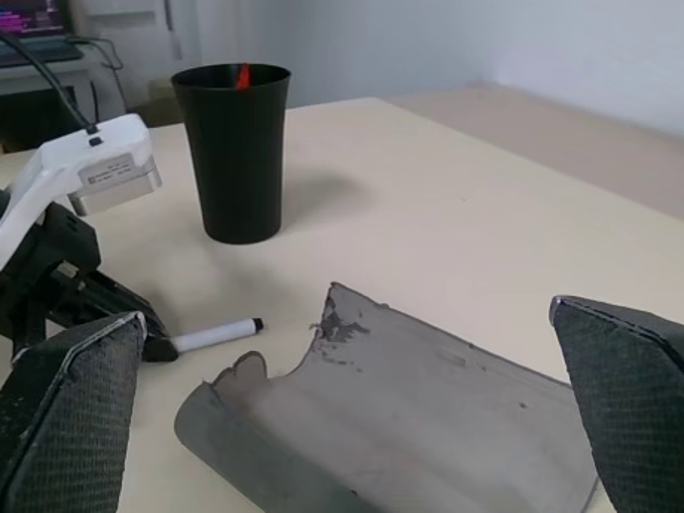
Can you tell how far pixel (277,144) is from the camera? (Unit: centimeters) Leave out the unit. 42.5
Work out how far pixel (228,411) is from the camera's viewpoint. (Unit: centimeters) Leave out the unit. 23.9
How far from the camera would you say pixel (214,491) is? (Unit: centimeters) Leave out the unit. 23.7
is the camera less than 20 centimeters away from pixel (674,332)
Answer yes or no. yes
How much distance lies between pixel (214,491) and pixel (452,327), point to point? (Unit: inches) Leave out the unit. 6.7
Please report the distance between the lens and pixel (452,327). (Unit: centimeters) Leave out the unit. 34.5
